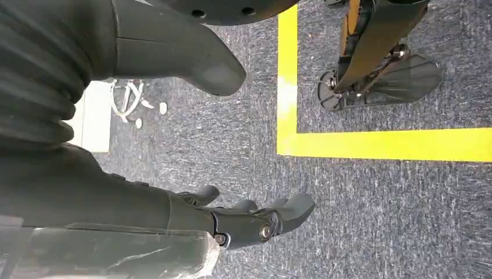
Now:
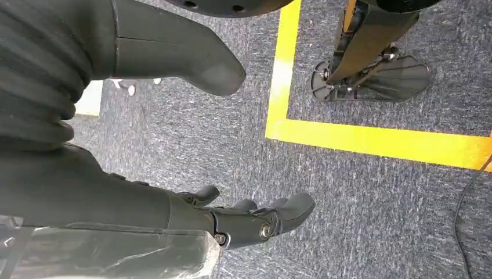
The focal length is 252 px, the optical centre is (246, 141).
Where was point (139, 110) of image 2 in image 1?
[147, 141]
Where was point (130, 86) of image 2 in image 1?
[137, 119]
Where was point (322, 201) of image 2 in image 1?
[346, 214]
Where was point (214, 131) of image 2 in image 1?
[224, 154]
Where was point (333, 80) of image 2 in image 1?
[341, 88]
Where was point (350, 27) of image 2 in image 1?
[356, 28]
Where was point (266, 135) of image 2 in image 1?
[278, 152]
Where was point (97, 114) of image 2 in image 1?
[106, 150]
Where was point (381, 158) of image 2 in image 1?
[402, 162]
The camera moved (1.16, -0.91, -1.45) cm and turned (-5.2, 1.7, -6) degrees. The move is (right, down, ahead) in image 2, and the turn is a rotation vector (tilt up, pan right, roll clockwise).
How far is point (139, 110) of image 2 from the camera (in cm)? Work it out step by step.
In image 1: (147, 141)
Lens distortion: small
Without the rotation = (147, 141) rotated by (5.2, -1.7, 6) degrees = (139, 107)
Parallax in y = 107 - 110 = -3 px, too small to triangulate
Depth: about 118.2 cm
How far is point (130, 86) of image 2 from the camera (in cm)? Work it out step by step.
In image 1: (137, 119)
Lens distortion: small
Without the rotation = (137, 119) rotated by (5.2, -1.7, 6) degrees = (131, 83)
Parallax in y = 83 - 86 = -3 px, too small to triangulate
Depth: about 123.6 cm
